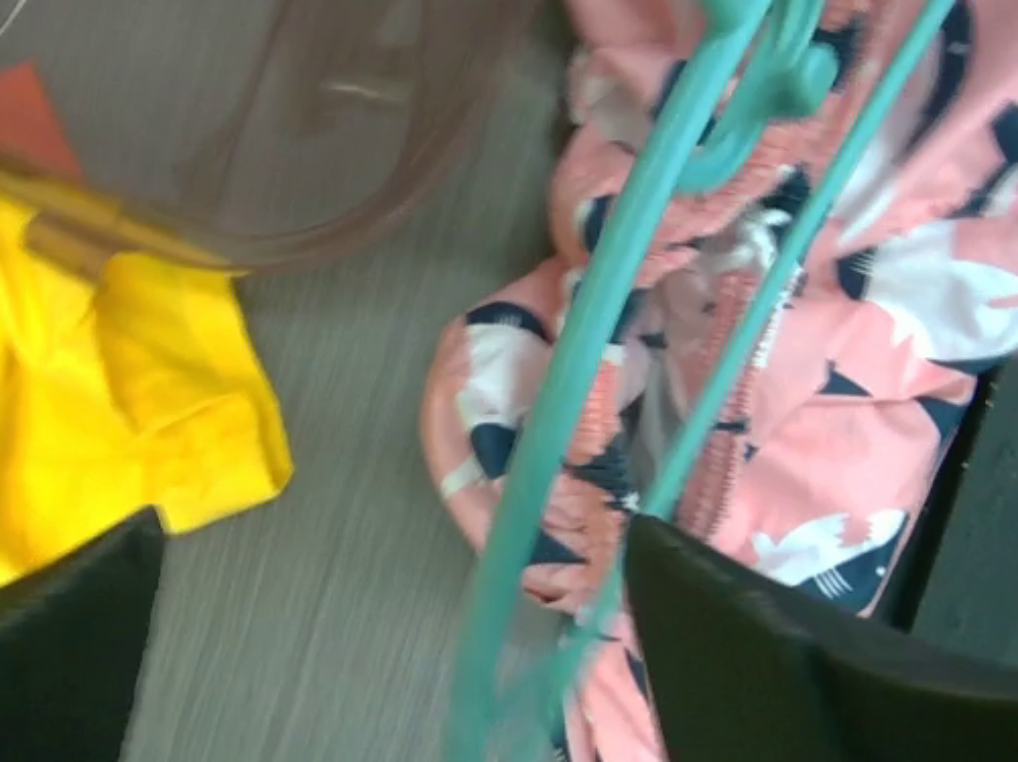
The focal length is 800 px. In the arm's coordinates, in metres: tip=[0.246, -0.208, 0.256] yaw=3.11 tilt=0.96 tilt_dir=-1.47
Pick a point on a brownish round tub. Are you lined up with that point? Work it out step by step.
Brownish round tub: at (277, 118)
Spot straight below the gripper: (480, 505)
Error right in the picture ≈ -0.110 m
Error up in the picture ≈ 0.196 m
Picture right, in the arm's axes = (cos(yaw), sin(yaw)) = (cos(3.11), sin(3.11)) = (-1.000, 0.032)
Picture up, in the arm's axes = (-sin(yaw), cos(yaw)) = (-0.032, -1.000)
Move = error right × picture right + error up × picture up = -0.110 × (-1.000, 0.032) + 0.196 × (-0.032, -1.000) = (0.104, -0.200) m
Goal = tip + move = (0.246, -0.208) + (0.104, -0.200) = (0.350, -0.408) m
Distance to move = √(0.104² + (-0.200)²) = 0.225 m
Lined up (within 0.02 m)? 0.225 ≥ 0.02, so no
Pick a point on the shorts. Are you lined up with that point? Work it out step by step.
Shorts: at (878, 342)
Spot straight below the gripper: (480, 505)
Error right in the picture ≈ 0.162 m
Error up in the picture ≈ 0.066 m
Picture right, in the arm's axes = (cos(yaw), sin(yaw)) = (cos(3.11), sin(3.11)) = (-1.000, 0.032)
Picture up, in the arm's axes = (-sin(yaw), cos(yaw)) = (-0.032, -1.000)
Move = error right × picture right + error up × picture up = 0.162 × (-1.000, 0.032) + 0.066 × (-0.032, -1.000) = (-0.164, -0.061) m
Goal = tip + move = (0.246, -0.208) + (-0.164, -0.061) = (0.082, -0.269) m
Distance to move = √((-0.164)² + (-0.061)²) = 0.175 m
Lined up (within 0.02 m)? 0.175 ≥ 0.02, so no
